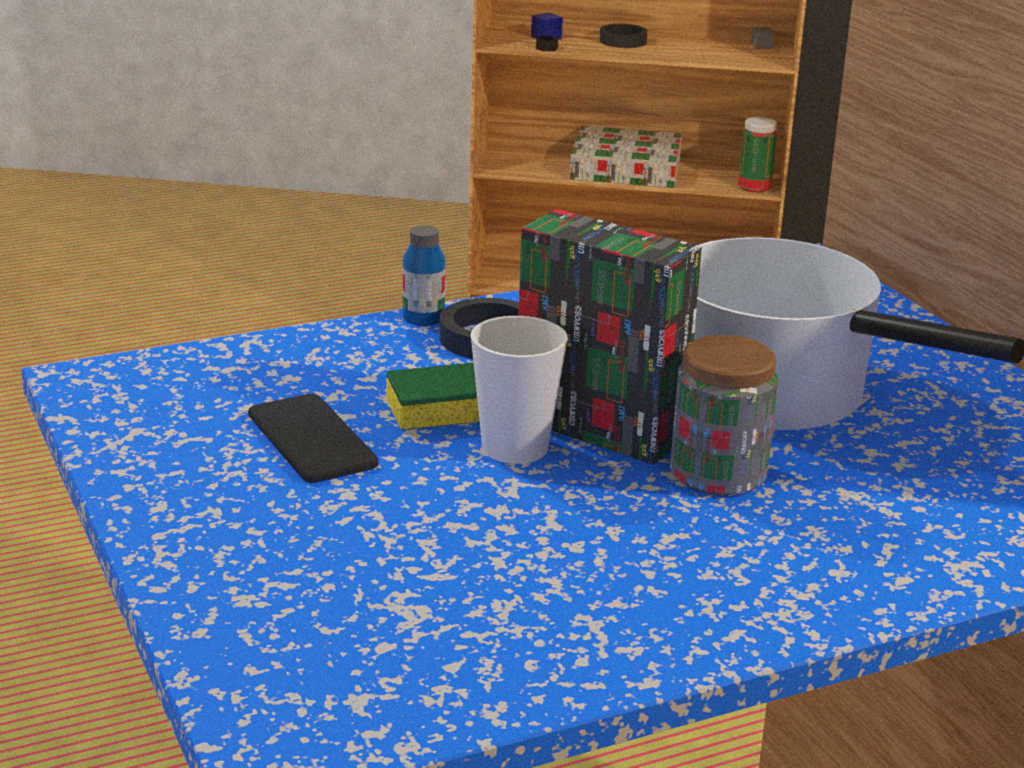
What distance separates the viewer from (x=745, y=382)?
56.26 inches

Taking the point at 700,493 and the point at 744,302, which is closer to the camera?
the point at 700,493

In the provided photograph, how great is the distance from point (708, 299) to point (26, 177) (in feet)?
11.21

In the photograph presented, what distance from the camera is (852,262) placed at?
1.67 meters

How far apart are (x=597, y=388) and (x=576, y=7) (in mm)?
2002

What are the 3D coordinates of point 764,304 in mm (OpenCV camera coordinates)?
(260, -82, 1745)

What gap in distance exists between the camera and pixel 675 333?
148.6 cm

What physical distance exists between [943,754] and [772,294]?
2.053 ft

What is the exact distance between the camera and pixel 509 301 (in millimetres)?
1780

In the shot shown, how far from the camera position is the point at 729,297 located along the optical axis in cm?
173.7

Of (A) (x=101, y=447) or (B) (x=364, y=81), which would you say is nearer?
(A) (x=101, y=447)

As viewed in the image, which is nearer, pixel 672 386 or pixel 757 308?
pixel 672 386

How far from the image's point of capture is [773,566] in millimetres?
1381

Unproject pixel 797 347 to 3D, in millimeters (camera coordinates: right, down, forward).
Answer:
(261, -33, 1553)

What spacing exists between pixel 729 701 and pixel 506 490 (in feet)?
1.03

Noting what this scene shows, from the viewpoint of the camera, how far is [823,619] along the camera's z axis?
1.32 m

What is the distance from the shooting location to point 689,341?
151.7cm
